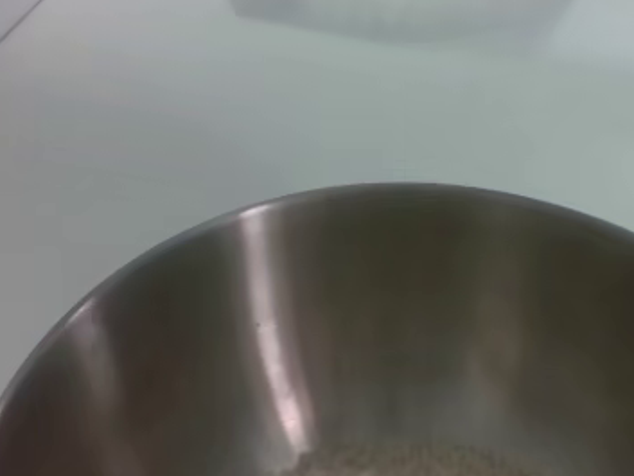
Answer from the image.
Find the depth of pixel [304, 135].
Roughly 51.3 cm from the viewpoint.
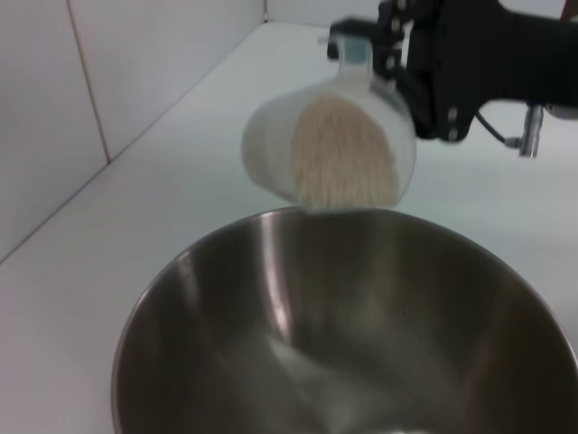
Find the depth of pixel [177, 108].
Roughly 63.5 cm from the viewpoint.
